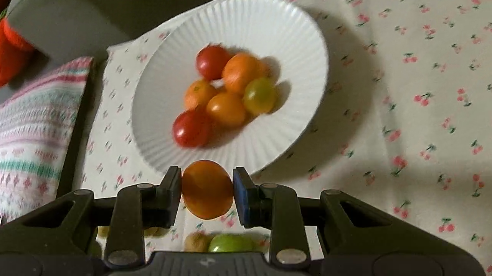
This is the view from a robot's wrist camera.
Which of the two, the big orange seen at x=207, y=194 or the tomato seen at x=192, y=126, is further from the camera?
The tomato.
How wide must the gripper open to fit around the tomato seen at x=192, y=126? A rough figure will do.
4 centimeters.
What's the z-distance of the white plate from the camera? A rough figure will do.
29 centimeters.
